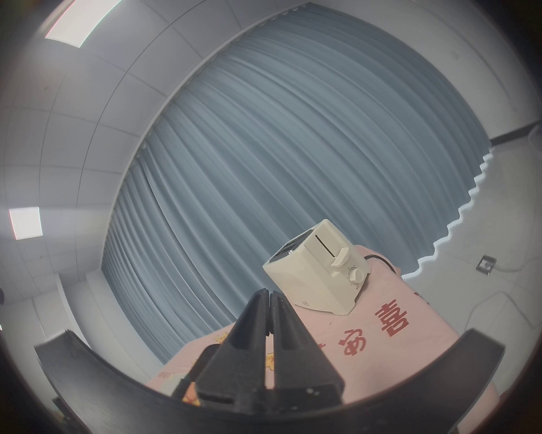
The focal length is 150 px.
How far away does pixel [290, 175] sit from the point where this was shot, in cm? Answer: 93.3
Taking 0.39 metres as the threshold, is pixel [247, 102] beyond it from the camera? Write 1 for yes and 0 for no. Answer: 1
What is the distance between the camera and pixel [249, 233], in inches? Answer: 40.8
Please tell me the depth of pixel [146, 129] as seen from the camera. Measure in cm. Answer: 130.8
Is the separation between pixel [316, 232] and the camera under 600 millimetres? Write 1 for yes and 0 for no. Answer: 1
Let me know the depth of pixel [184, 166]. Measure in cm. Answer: 116.4
